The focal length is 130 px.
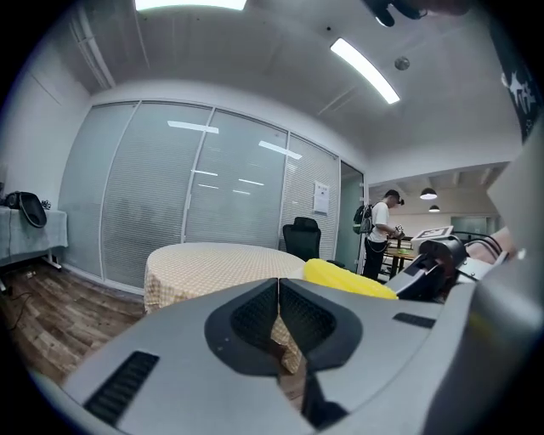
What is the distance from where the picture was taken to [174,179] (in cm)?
114.8

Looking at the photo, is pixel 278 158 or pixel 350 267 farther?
pixel 350 267

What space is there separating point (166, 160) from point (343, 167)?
2.863 meters

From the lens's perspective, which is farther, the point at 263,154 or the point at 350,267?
the point at 350,267

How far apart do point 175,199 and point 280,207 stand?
47.80 inches

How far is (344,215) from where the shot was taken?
2355 mm

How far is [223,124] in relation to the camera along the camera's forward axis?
4.435ft

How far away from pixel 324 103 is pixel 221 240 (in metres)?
3.155

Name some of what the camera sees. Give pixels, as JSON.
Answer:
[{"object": "standing person", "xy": [381, 232]}]

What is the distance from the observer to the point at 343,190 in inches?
93.30

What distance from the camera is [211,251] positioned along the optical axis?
2.823ft

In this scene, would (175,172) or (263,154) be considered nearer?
(175,172)

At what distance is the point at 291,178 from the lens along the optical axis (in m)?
1.717

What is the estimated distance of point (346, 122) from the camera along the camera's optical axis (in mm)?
2292

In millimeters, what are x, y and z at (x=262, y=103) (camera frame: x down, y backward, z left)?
(-1732, -1574, 146)

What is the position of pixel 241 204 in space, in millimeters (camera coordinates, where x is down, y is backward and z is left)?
(-144, -1446, 344)

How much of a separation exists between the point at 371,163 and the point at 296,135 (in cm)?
210.6

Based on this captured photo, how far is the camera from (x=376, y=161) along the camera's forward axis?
7.718ft
